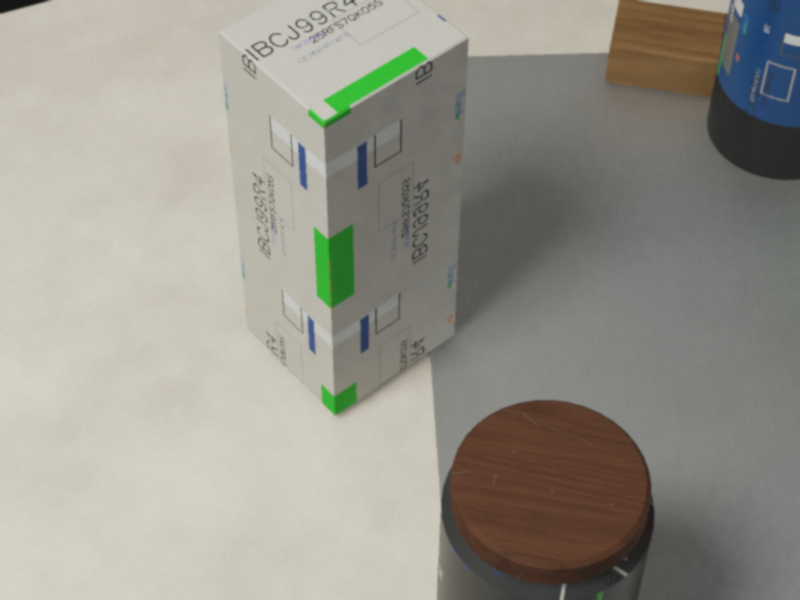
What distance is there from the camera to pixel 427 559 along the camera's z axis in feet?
2.621

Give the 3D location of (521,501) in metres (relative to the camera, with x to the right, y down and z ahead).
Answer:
(0.045, 0.075, 0.662)

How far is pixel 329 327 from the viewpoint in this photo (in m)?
0.791

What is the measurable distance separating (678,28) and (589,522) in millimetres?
399

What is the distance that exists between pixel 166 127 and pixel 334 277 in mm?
239

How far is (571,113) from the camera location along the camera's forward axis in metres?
0.970

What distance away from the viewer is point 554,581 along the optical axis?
653mm

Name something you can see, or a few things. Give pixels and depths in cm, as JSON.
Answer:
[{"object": "jar", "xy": [545, 508], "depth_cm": 66.0}, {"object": "block", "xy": [665, 47], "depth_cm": 96.2}]

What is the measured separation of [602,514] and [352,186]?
6.80 inches

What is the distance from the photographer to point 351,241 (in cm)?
75.6

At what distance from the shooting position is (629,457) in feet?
2.212

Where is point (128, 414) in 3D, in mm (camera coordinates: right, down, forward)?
(-129, 55, 847)

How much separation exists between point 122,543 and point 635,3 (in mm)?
416

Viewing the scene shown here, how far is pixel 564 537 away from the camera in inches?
25.68

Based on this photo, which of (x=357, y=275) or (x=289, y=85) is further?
(x=357, y=275)

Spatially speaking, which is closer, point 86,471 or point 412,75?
point 412,75

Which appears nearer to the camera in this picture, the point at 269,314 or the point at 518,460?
the point at 518,460

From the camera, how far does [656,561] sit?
796 mm
